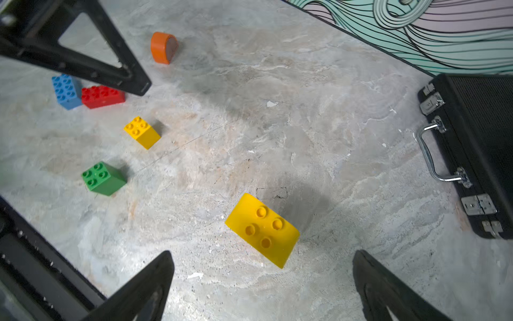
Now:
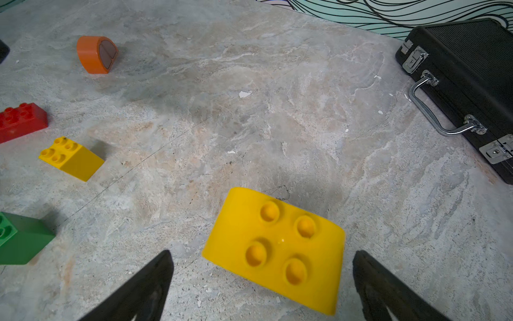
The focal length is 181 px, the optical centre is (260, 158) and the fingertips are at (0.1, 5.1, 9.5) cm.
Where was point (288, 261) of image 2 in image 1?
[264, 237]
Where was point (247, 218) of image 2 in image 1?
[249, 212]
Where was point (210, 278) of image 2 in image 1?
[220, 238]
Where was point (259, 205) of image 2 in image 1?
[257, 207]
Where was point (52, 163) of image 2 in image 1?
[132, 135]
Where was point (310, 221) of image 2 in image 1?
[280, 222]
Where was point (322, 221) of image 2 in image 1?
[287, 224]
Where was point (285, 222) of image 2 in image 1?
[267, 219]
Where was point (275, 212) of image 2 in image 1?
[264, 213]
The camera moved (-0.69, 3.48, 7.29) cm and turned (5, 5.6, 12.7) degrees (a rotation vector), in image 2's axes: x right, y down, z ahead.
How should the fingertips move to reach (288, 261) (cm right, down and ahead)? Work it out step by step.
Match in image 1: (264, 237)
Lens distortion: small, but non-square pixels can throw off triangulation
Depth ≈ 7.0 cm
Right of the camera ≈ 1.1 cm
Down from the camera ≈ 3.7 cm
From the fingertips = (right, down, depth) − fingertips = (1.1, 3.7, 7.0) − (0.1, 5.1, 9.5) = (1.0, -1.4, -2.5) cm
Is that point where the fingertips would close? no
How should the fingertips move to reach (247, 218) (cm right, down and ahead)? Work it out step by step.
Match in image 1: (249, 212)
Lens distortion: small, but non-square pixels can throw off triangulation
Depth ≈ 7.8 cm
Right of the camera ≈ -0.6 cm
Down from the camera ≈ 2.4 cm
From the fingertips = (right, down, depth) − fingertips = (-0.6, 2.4, 7.8) − (0.1, 5.1, 9.5) = (-0.7, -2.7, -1.7) cm
Is that point where the fingertips would close? no
